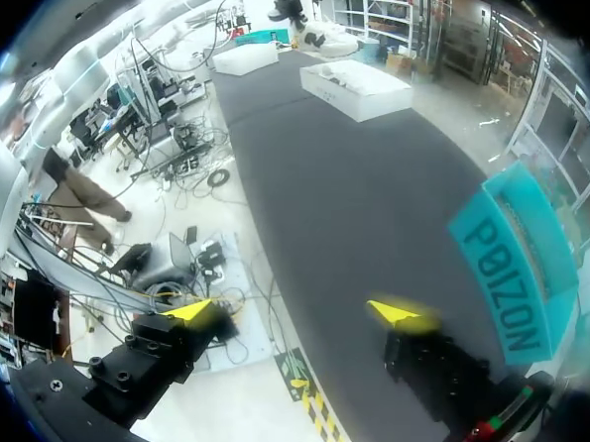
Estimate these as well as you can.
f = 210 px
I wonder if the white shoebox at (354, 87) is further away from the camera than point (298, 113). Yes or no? No
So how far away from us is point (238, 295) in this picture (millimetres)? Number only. 1027
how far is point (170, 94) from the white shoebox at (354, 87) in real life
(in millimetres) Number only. 3157
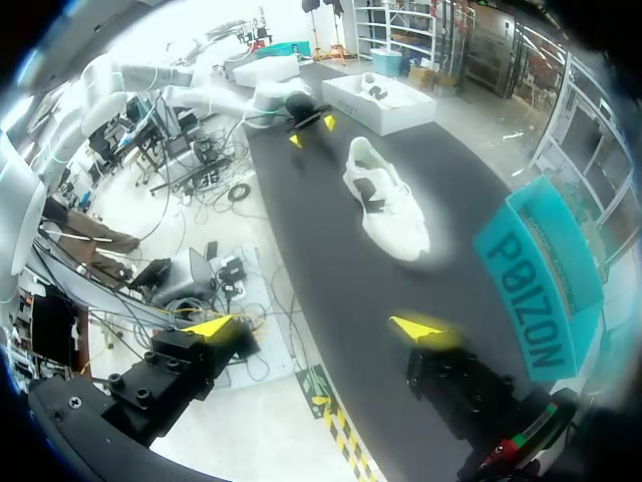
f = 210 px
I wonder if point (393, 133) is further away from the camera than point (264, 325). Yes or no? No
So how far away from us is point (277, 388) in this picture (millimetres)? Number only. 911
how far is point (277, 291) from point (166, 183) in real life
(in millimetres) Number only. 1837
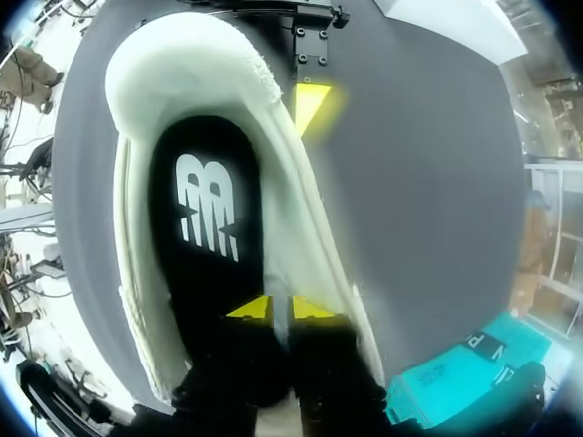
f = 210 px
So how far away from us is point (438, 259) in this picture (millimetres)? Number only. 170
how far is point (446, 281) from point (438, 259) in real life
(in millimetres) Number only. 36
